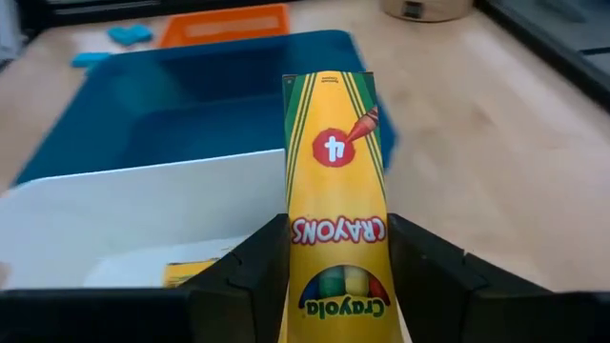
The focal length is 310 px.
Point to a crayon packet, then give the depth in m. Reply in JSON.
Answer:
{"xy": [335, 210], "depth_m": 0.092}

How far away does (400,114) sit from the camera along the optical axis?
326mm

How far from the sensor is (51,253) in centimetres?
19.0

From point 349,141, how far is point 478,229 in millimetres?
183

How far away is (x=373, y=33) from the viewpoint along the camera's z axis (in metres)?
0.453

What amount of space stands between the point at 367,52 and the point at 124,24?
431mm

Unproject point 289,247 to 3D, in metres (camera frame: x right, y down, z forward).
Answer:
(-0.005, 0.023, 0.094)

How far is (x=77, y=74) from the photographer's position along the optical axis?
1.418ft

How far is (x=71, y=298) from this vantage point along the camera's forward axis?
0.034m

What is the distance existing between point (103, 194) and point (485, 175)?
0.950ft

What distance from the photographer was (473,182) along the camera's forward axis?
0.259 m

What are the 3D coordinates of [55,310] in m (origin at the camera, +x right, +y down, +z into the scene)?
(-0.028, 0.015, 0.034)

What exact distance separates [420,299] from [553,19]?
309.8 cm

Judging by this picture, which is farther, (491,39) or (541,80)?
(491,39)

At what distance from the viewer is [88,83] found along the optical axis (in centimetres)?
28.6

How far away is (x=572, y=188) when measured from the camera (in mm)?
248

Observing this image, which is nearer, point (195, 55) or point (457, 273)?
point (457, 273)
